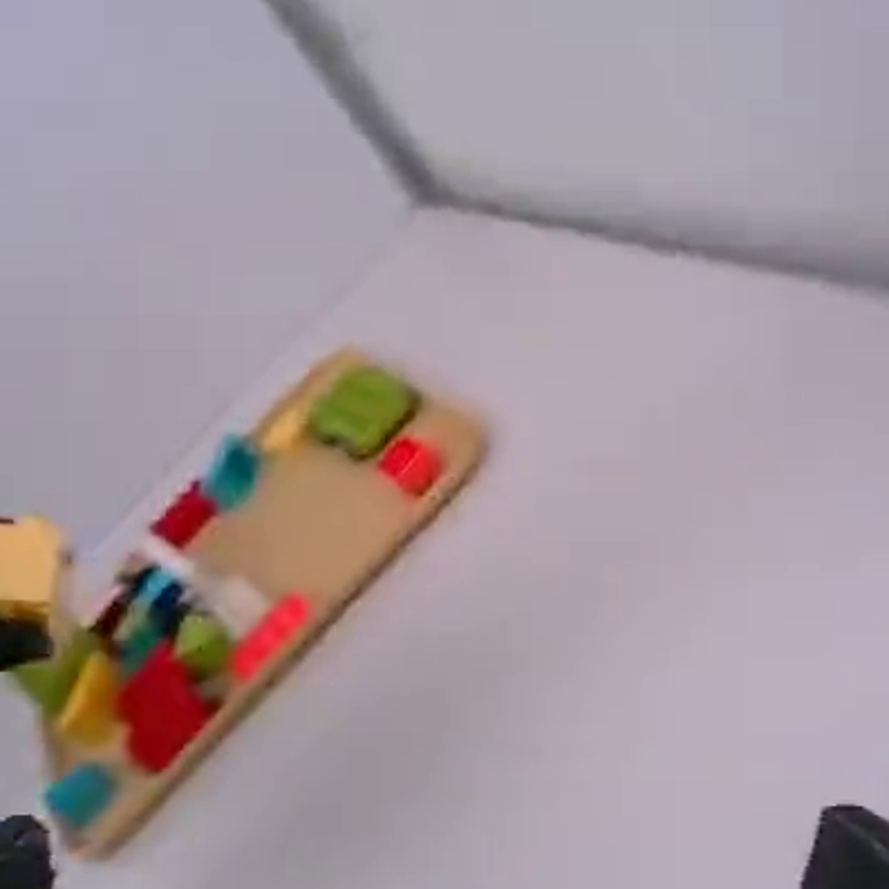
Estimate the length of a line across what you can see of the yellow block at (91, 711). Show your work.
True span ≈ 5.7 cm
Endpoints: (76, 741), (115, 666)
Span in the image = √((115 − 76)² + (741 − 666)²) = 85 px
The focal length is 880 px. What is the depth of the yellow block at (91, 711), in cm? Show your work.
Distance = focal length × true span / span in the image = 880 × 5.7 / 85 = 59.0 cm
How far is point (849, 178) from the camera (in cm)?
43.4
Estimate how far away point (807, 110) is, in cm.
42.1
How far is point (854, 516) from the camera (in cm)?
37.5
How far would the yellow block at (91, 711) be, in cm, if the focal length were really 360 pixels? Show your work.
Distance = focal length × true span / span in the image = 360 × 5.7 / 85 = 24.1 cm
